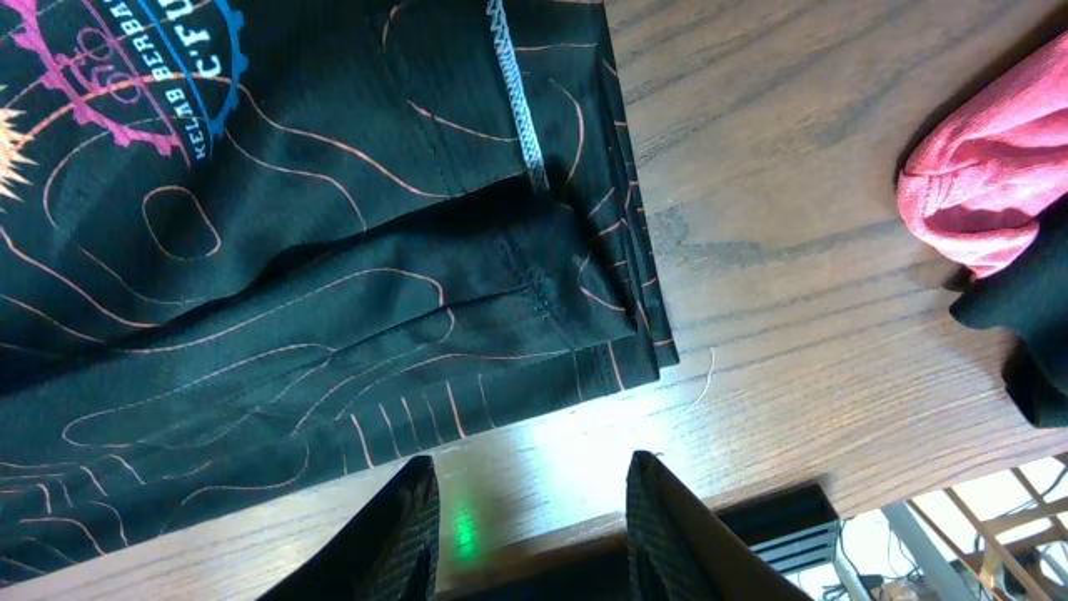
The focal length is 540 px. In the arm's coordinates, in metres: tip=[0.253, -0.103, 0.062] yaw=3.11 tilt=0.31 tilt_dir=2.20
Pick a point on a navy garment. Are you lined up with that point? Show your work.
Navy garment: pixel (306, 294)
Spot straight below the gripper: (486, 293)
Offset right in the image ≈ -0.045 m
Offset up in the image ≈ 0.003 m
Image right, in the arm's axes = (cos(yaw), sin(yaw)) = (cos(3.11), sin(3.11)) = (-1.000, 0.032)
Image up, in the arm's axes = (-sin(yaw), cos(yaw)) = (-0.032, -1.000)
Move = offset right × image right + offset up × image up = -0.045 × (-1.000, 0.032) + 0.003 × (-0.032, -1.000) = (0.045, -0.004) m
Goal = tip + move = (0.253, -0.103) + (0.045, -0.004) = (0.298, -0.107) m
Distance to move = √(0.045² + (-0.004)²) = 0.045 m
Lined up (within 0.02 m)? 0.045 ≥ 0.02, so no
